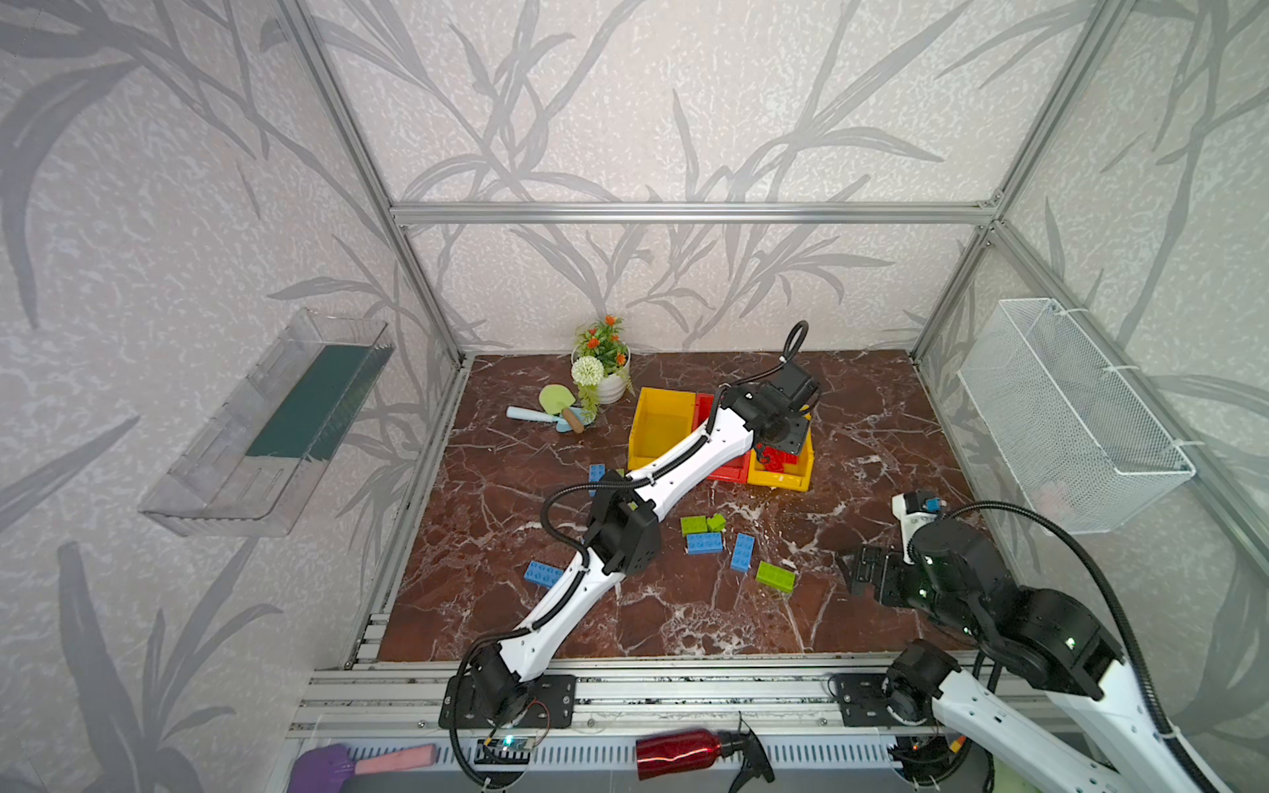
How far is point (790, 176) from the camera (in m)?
0.931
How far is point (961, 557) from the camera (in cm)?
48.9
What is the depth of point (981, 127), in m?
0.861
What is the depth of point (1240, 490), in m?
0.575
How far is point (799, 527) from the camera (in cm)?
93.7
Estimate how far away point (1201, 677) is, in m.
0.623
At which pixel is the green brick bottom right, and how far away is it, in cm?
(778, 579), 85.9 cm
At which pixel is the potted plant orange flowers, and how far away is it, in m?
(601, 365), 1.010 m
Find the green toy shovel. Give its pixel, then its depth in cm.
(555, 400), 113.9 cm
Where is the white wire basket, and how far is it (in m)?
(1100, 469), 0.617 m
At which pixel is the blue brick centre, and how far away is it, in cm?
(700, 543), 90.5 cm
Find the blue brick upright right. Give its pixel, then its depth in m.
(743, 549), 0.897 m
